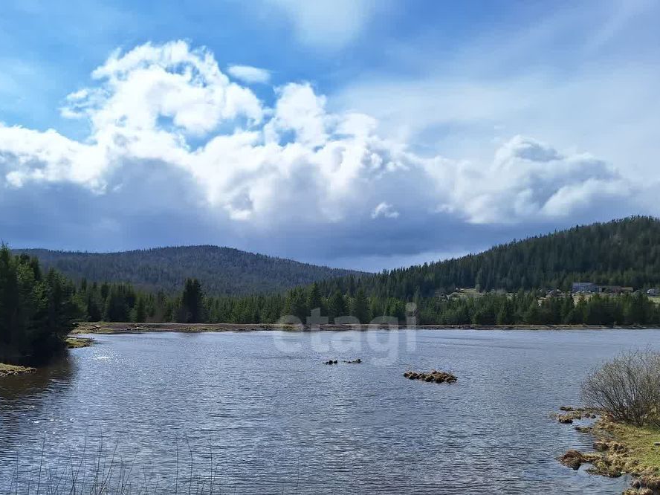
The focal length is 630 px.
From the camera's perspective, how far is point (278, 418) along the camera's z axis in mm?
42723

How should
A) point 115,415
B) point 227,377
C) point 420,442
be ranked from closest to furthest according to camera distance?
1. point 420,442
2. point 115,415
3. point 227,377

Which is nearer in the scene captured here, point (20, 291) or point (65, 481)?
point (65, 481)

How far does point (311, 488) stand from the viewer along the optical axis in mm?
26885

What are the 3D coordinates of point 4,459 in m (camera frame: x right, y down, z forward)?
(-15.41, 10.07, 30.41)

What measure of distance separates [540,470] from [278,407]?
22.2 m

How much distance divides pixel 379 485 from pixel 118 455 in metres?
13.4

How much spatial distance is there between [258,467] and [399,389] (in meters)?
29.8

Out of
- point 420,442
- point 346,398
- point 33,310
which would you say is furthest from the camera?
point 33,310

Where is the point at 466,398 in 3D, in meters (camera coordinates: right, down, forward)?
(11.41, 12.65, 52.60)

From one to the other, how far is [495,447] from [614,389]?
1037cm

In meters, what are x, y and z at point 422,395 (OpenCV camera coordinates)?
(8.01, 12.76, 54.50)

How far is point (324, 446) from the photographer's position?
3467 centimetres

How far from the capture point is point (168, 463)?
30560 millimetres

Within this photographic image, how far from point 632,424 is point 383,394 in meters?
21.5

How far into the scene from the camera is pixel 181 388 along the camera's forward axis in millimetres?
57411

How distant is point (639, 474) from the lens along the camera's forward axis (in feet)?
91.6

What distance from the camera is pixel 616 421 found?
131 ft

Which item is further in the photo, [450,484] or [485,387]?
[485,387]

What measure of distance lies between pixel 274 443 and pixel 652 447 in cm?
1990

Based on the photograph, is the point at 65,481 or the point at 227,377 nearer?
the point at 65,481

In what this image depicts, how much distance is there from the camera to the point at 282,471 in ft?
97.2

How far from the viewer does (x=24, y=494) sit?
24864mm
